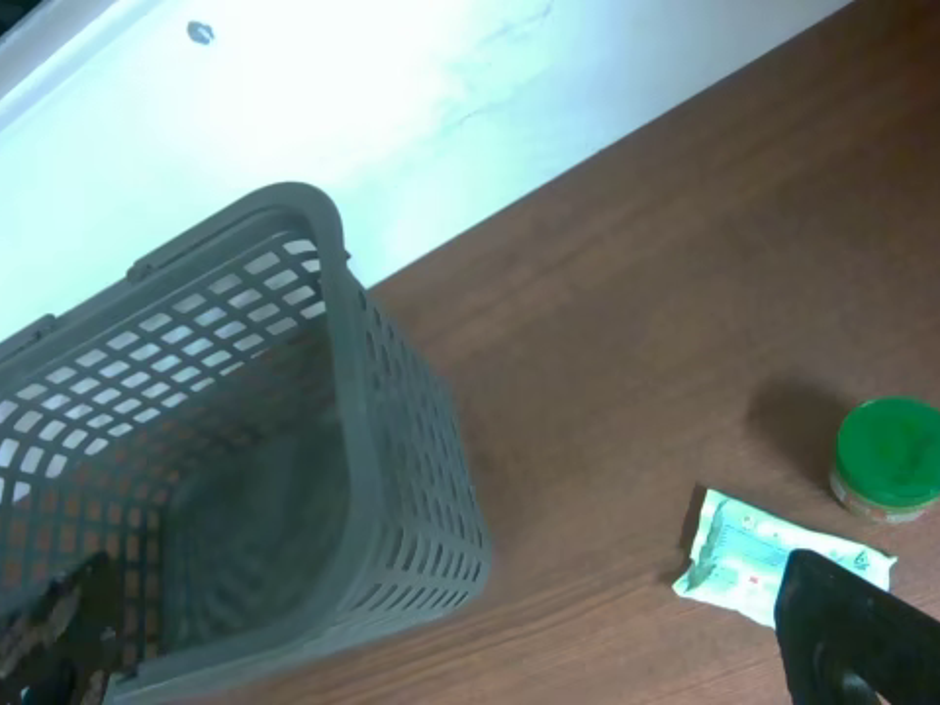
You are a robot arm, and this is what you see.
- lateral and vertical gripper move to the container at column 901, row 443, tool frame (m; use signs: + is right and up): [+0.276, -0.144]
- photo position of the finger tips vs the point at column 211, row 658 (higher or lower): higher
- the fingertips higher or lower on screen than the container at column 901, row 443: lower
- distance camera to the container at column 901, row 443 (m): 0.390
